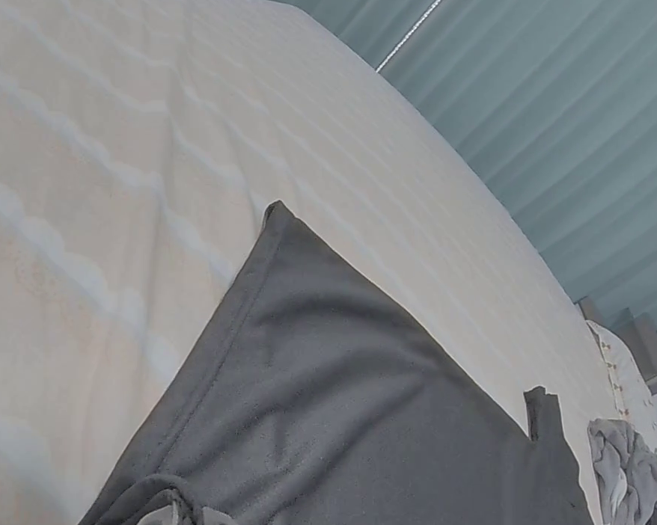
the spot at pixel column 230, row 143 camera depth	0.315 meters.
the spot at pixel column 344, row 286 distance to camera	0.288 meters.
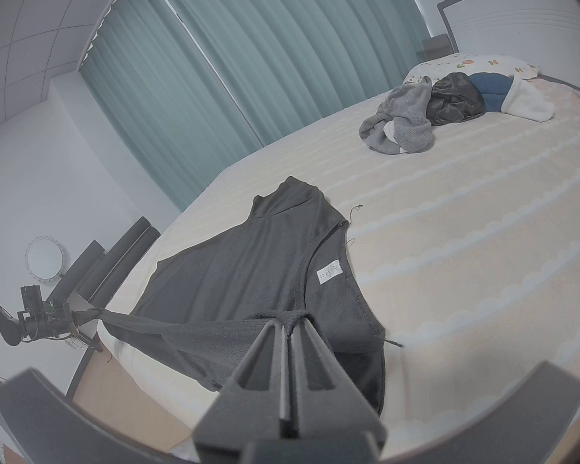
the spot at pixel column 398, row 364 camera depth	0.123 meters.
the spot at pixel column 430, row 216 distance to camera	0.207 meters.
